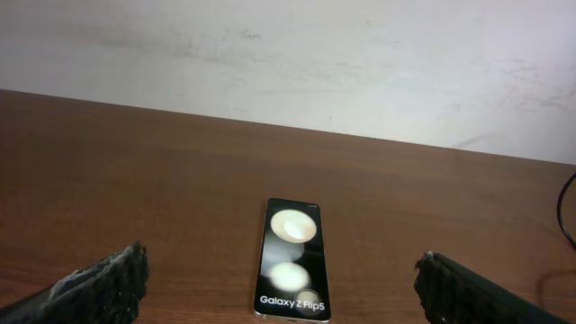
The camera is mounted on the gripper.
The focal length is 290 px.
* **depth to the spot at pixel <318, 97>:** 59.9 centimetres.
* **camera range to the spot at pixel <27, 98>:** 54.9 centimetres.
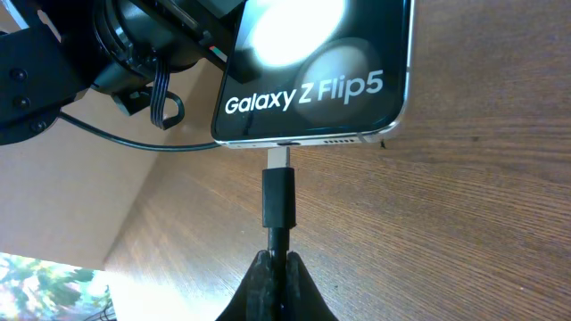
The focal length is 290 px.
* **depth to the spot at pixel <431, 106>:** 24.4 centimetres.
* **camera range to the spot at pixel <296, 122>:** 8.8 centimetres.
